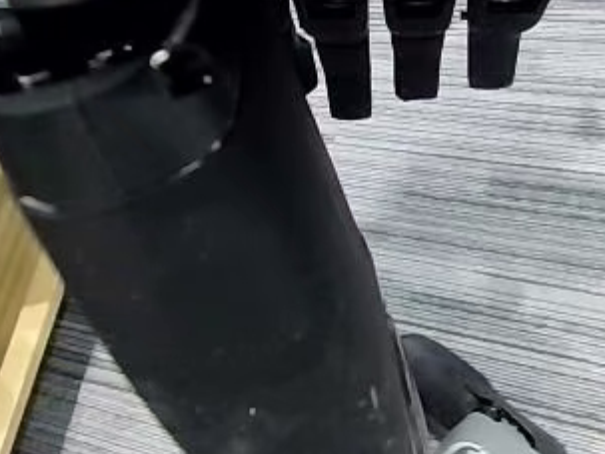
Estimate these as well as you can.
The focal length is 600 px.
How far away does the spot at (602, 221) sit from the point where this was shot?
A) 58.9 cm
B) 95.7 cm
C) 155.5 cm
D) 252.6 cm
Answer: A
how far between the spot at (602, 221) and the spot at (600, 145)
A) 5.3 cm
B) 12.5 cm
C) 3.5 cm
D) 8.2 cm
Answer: D
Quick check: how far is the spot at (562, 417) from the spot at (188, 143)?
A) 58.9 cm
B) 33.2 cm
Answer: A
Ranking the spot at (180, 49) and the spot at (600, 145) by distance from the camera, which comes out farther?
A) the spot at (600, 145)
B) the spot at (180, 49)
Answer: A
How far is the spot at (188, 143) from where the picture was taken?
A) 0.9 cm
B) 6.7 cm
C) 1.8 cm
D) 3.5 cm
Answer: B
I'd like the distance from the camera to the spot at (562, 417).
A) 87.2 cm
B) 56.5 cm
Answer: B
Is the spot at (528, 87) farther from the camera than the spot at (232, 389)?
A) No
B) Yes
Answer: B
